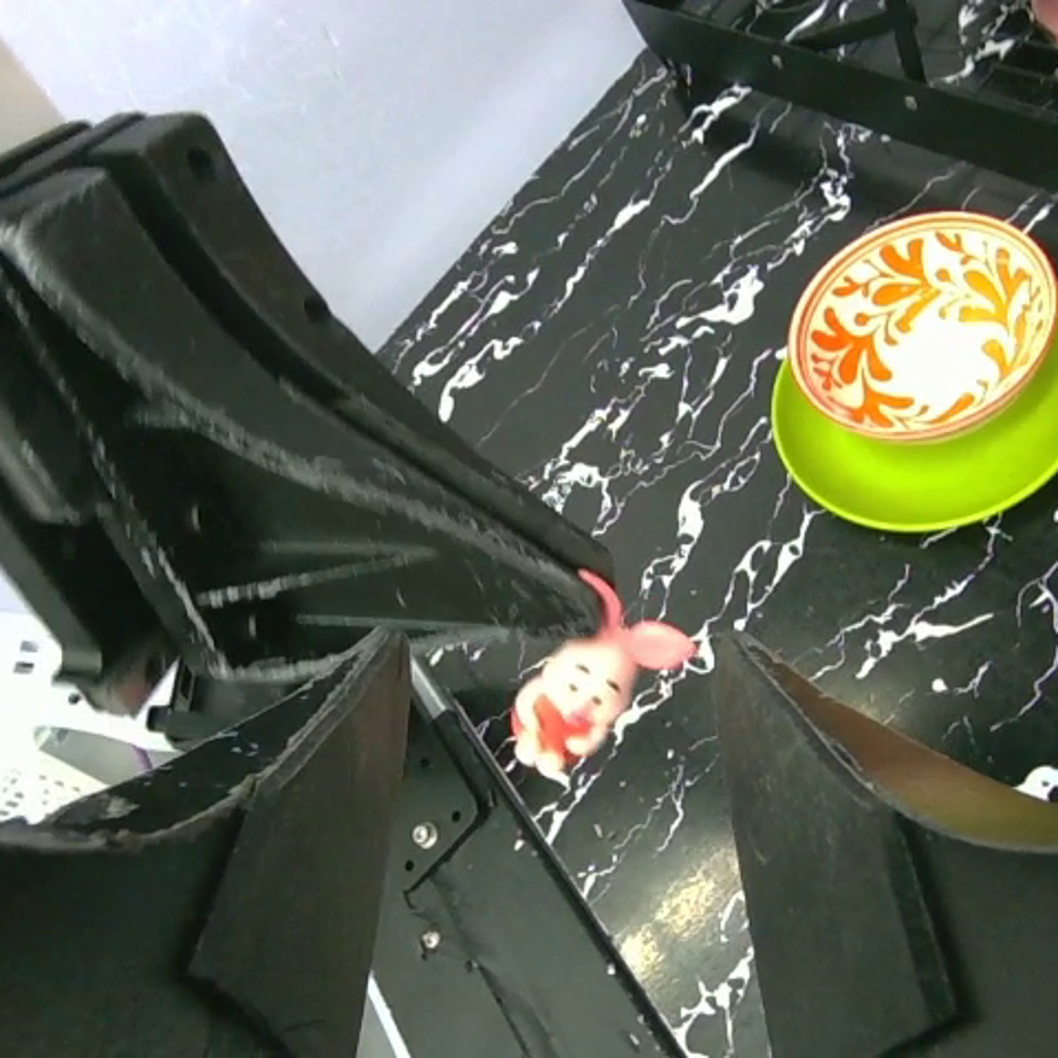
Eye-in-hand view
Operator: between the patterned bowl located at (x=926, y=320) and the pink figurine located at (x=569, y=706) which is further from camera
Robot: The patterned bowl
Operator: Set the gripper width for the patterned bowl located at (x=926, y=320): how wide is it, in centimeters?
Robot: Around 11.3 cm
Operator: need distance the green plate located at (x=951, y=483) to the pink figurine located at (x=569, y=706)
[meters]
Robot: Around 0.291 m
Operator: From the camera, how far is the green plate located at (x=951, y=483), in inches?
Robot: Around 16.0 in
